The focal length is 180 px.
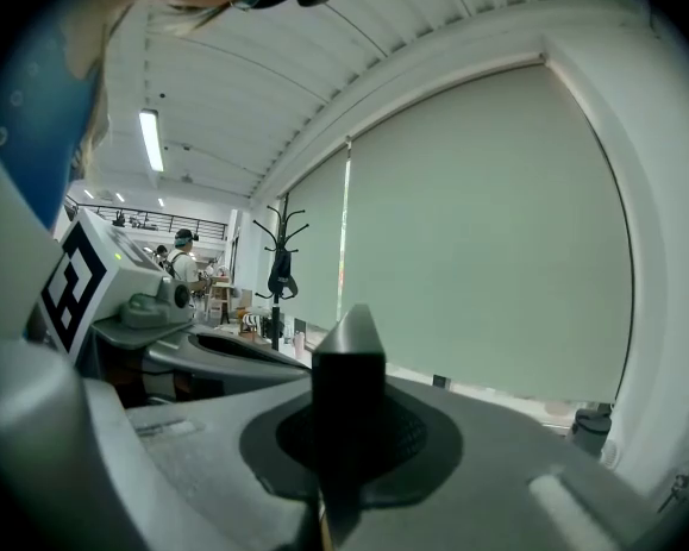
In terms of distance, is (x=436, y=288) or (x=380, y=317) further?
(x=380, y=317)

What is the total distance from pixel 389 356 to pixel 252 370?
3.842 feet

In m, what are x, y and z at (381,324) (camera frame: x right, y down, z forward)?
(0.250, 0.335, 1.182)

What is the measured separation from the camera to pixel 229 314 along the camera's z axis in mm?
2845

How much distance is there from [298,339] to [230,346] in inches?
70.41

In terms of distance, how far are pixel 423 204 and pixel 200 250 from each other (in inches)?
339.70

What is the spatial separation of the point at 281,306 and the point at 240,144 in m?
2.39

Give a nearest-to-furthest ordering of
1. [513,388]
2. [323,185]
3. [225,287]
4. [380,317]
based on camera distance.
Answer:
1. [513,388]
2. [380,317]
3. [323,185]
4. [225,287]

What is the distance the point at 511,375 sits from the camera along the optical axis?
572 millimetres

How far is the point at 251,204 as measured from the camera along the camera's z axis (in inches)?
140.20

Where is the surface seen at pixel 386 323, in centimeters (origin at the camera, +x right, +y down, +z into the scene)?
(27.6, 31.9, 115.2)

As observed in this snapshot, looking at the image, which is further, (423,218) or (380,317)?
(380,317)

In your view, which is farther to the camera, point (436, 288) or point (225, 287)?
point (225, 287)

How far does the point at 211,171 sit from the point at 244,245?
170.9 cm

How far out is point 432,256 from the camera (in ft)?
3.15

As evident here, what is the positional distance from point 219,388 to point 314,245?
187.6cm

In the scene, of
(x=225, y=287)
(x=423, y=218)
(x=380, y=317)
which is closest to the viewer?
(x=423, y=218)

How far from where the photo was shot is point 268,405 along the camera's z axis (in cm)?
6.4

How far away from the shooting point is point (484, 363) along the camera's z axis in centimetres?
67.8

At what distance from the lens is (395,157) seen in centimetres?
120.5

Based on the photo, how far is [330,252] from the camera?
168.9cm

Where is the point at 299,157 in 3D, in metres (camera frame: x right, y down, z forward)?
(-0.608, -1.533, 2.097)

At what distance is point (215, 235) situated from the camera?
687.4cm
